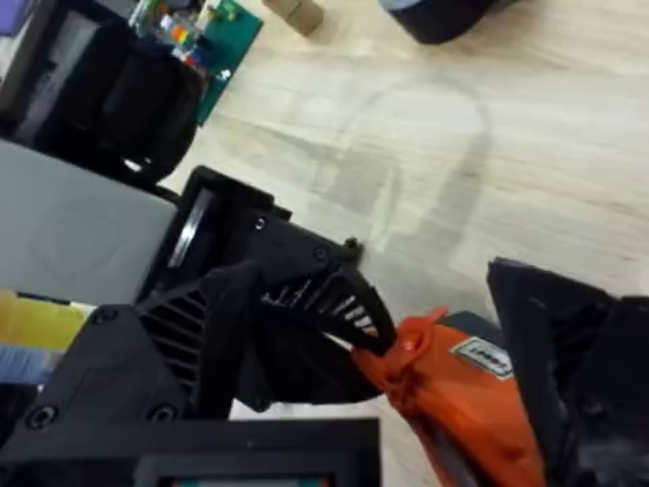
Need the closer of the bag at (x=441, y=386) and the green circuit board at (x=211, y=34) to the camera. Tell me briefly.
Going with the bag.

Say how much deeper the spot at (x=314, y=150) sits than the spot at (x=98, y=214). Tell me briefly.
That's about 25.4 cm.

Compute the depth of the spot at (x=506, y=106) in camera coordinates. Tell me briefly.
It's about 33.1 cm away.

